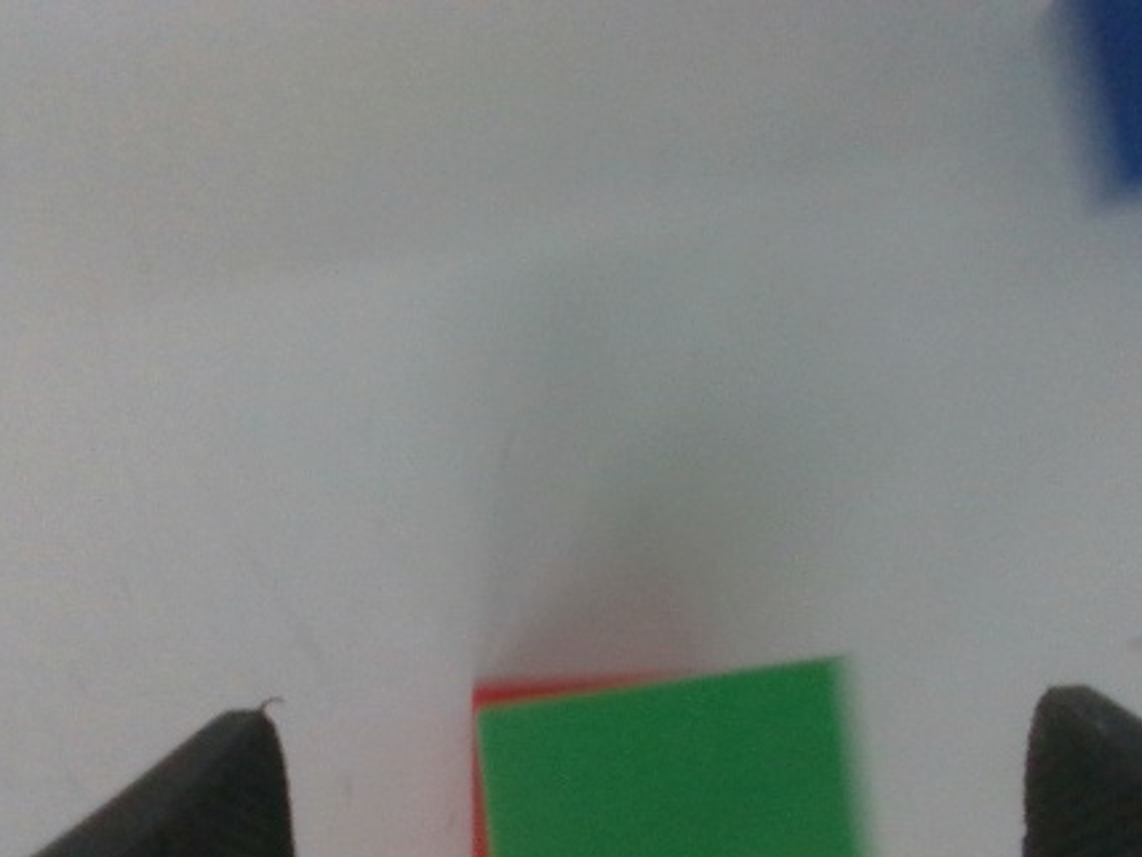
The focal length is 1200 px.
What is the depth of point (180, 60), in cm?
27.2
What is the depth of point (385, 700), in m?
0.254
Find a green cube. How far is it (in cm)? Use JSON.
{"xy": [673, 826], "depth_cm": 16.5}
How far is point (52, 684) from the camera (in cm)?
24.7
